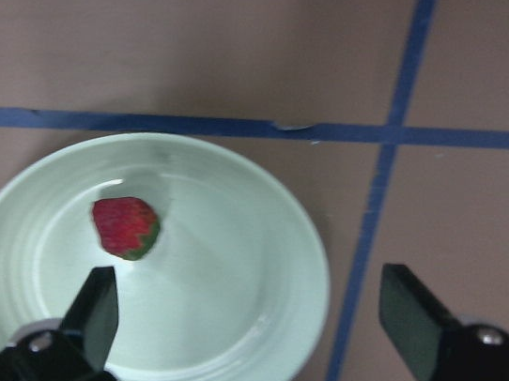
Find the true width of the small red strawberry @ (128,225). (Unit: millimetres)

I'd say 31 mm.

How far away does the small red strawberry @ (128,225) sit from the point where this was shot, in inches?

That's 9.0 in.

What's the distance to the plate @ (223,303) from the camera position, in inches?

The depth is 10.0 in.

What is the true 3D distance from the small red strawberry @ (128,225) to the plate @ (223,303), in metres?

About 0.075 m, straight-line.

